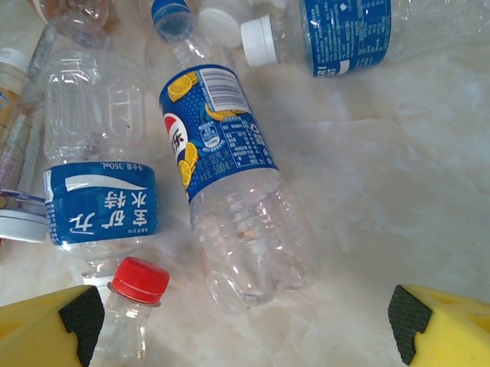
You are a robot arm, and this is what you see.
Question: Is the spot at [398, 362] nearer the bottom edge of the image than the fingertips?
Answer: Yes

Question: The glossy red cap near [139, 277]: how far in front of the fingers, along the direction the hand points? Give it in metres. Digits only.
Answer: 0.057

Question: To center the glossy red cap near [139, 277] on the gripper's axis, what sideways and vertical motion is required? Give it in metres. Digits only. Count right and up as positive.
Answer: -0.058, -0.044

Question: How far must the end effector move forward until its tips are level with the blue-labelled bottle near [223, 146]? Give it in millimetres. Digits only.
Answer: 83

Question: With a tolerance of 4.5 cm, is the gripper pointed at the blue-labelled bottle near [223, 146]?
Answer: Yes

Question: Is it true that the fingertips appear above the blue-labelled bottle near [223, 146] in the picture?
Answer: No

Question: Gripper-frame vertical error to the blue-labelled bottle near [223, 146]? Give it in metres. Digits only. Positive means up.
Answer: 0.023

